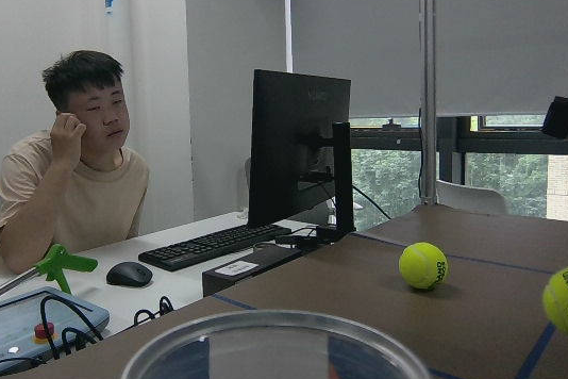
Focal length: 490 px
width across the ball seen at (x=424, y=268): 6.6 cm.
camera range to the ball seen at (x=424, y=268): 70.6 cm.
